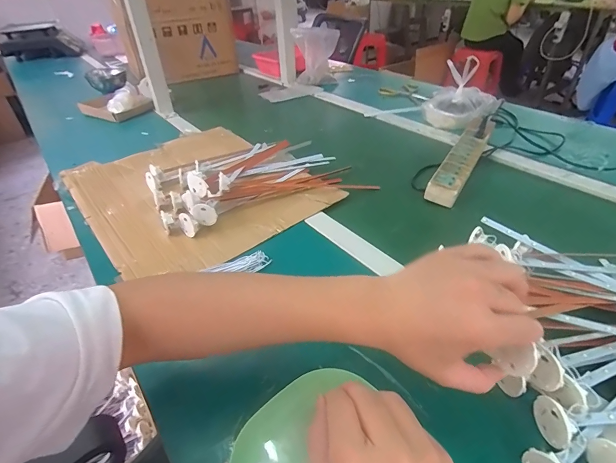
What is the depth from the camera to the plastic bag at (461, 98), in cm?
86.0
